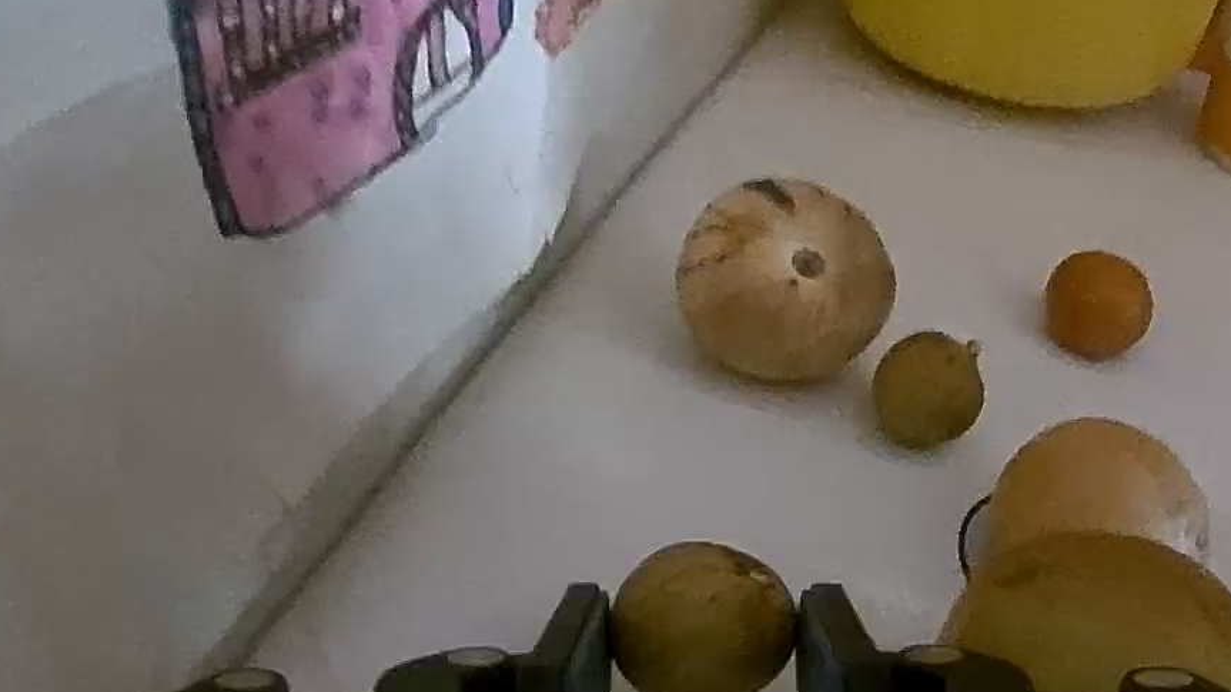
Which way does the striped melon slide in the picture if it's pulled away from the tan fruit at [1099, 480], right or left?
Left.

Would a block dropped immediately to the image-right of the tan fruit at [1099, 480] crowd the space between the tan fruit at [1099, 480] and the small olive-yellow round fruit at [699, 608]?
No.

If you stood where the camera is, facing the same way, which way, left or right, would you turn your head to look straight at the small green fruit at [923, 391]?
Right.

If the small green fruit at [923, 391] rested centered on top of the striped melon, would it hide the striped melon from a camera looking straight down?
No.

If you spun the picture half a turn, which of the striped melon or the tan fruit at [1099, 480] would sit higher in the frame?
The tan fruit.

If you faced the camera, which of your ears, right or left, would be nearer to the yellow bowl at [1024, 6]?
Left.

